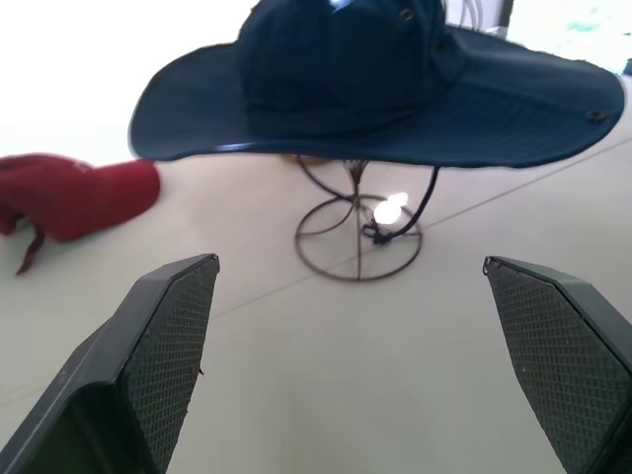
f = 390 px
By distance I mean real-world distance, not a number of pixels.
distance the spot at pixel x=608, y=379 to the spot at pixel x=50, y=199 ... 62.6 cm
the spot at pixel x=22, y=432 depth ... 5.3 cm
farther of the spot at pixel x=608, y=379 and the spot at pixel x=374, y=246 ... the spot at pixel x=374, y=246
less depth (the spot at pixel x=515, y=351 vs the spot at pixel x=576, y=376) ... the spot at pixel x=576, y=376
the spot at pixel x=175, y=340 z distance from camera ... 7.3 cm
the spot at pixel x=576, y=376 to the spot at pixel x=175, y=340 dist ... 7.4 cm
